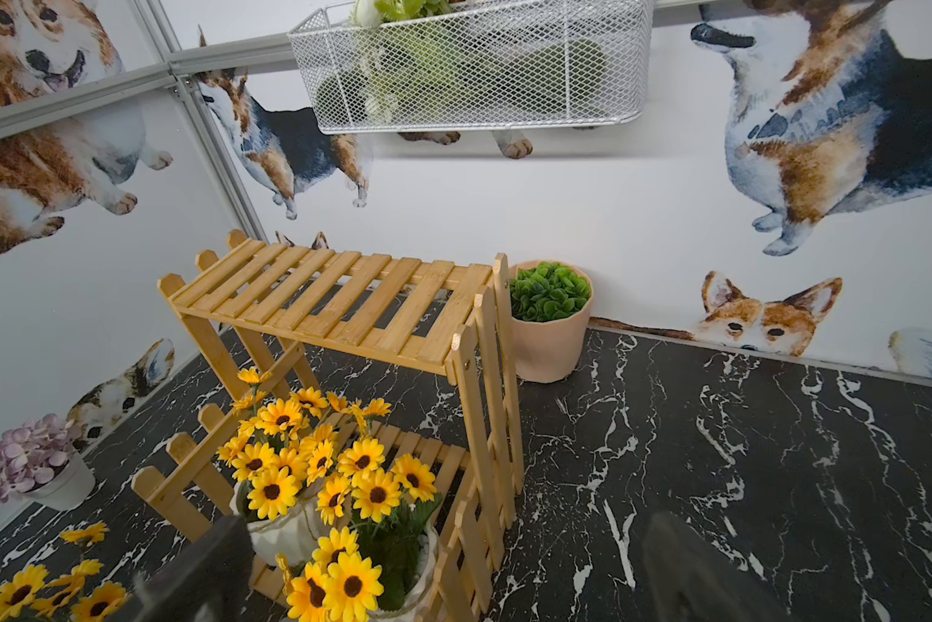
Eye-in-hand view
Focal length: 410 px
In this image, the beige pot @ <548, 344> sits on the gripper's right.
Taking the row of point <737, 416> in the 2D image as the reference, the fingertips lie below it.
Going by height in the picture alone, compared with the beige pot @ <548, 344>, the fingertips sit lower.
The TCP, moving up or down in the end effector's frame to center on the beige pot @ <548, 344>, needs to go 189 mm down.
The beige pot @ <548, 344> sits 520 mm from the camera.
